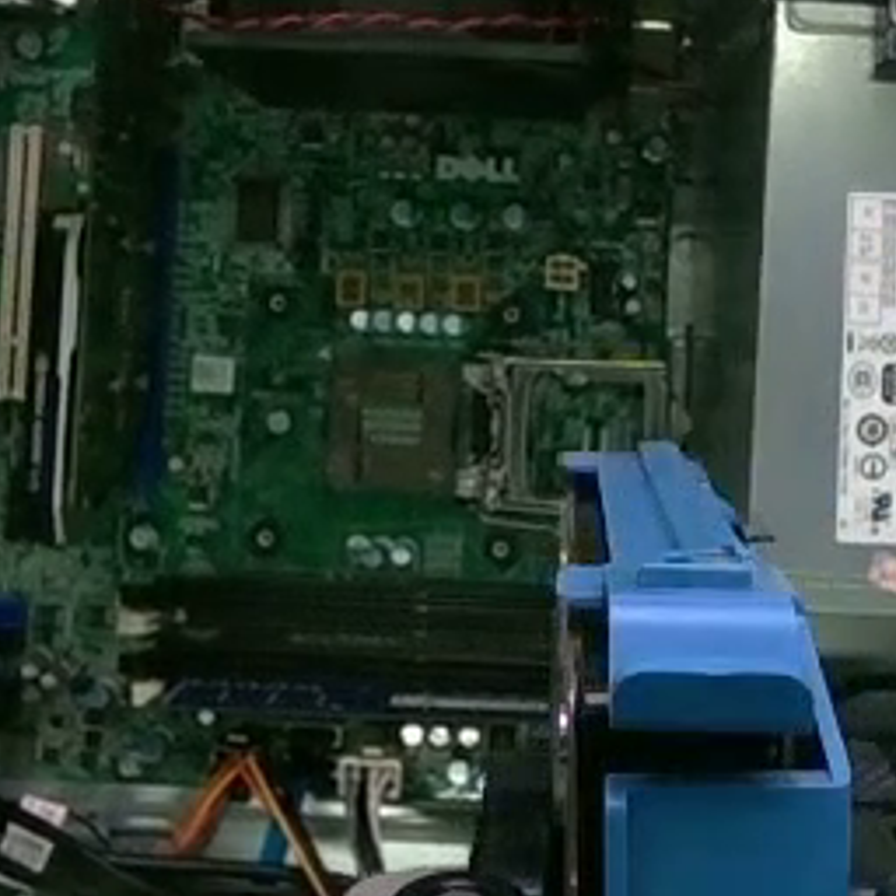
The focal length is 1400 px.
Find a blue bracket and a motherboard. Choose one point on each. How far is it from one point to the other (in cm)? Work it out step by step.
Blue bracket: pixel (722, 859), depth ≈ 11.9 cm
Motherboard: pixel (271, 327), depth ≈ 44.5 cm
Offset in the image plane ≈ 11.7 cm
Depth offset = 44.5 − 11.9 = 32.6 cm
Distance = √(offset in the image plane² + depth offset²) = √(11.7² + 32.6²) = 34.6 cm
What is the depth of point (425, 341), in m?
0.444
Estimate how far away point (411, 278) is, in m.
0.440
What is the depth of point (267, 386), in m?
0.444
